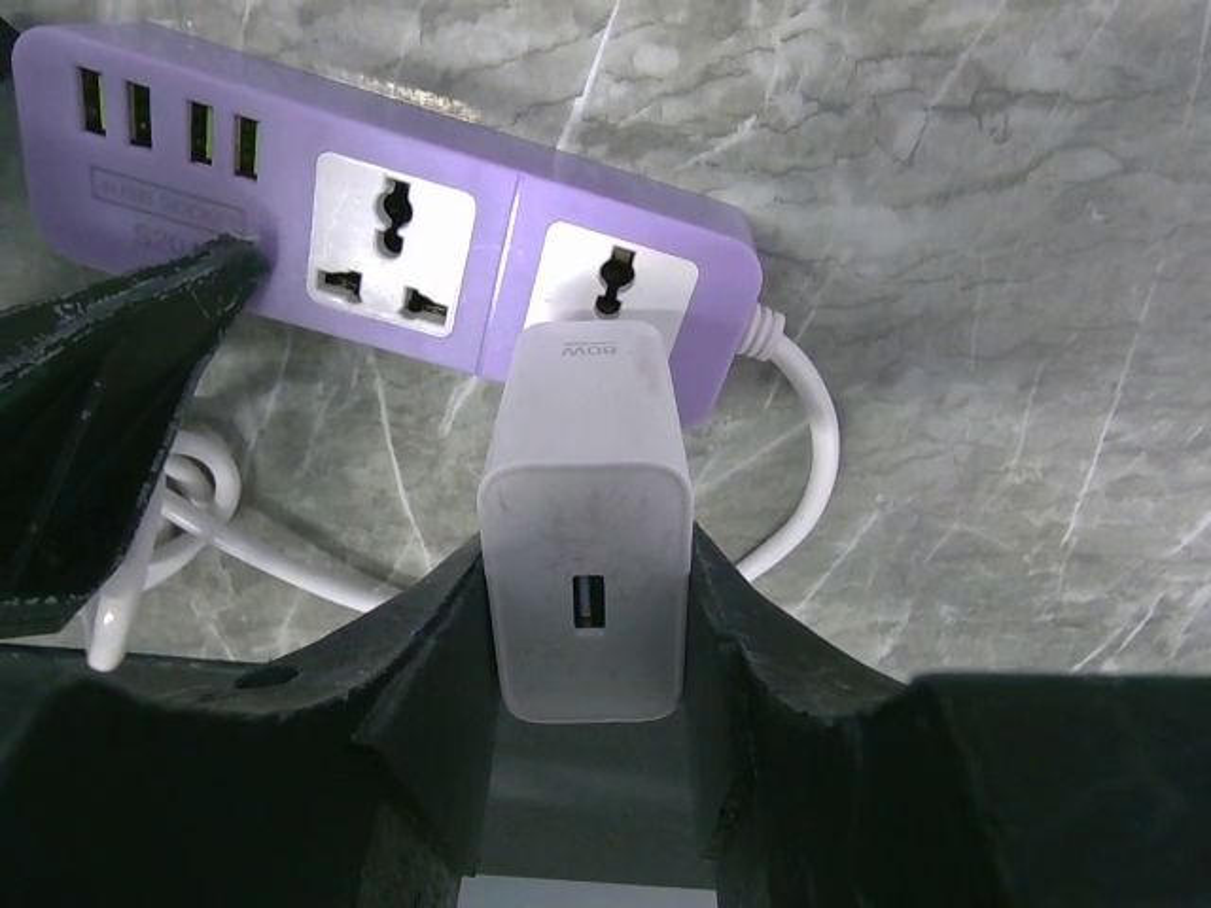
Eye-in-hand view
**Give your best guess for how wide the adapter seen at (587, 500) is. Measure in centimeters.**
I'd say 3.1 cm.

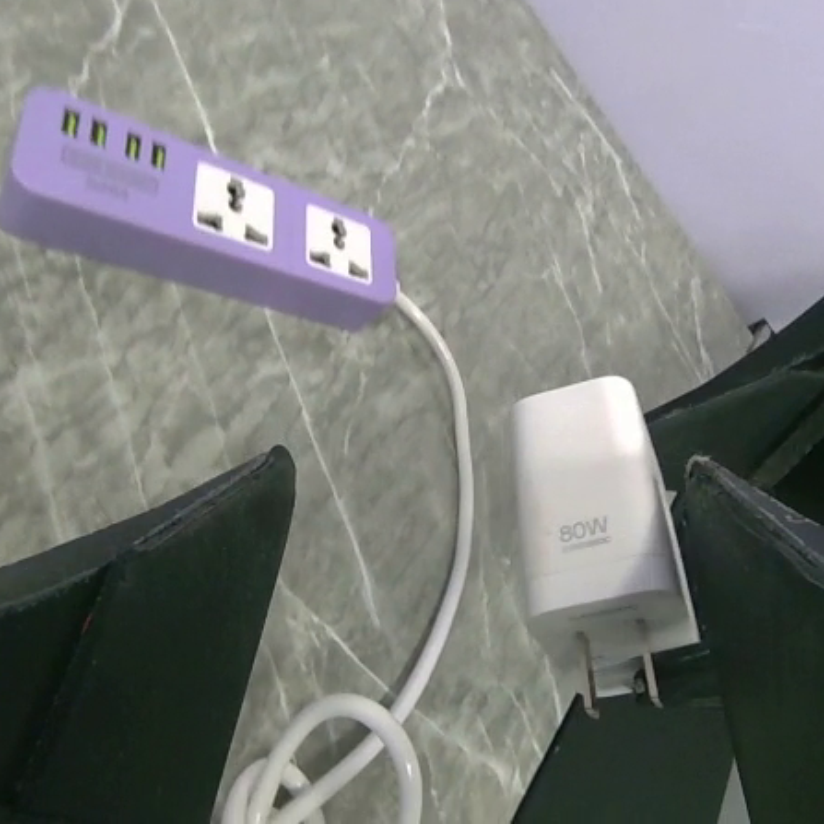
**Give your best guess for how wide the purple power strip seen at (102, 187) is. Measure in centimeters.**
I'd say 5.6 cm.

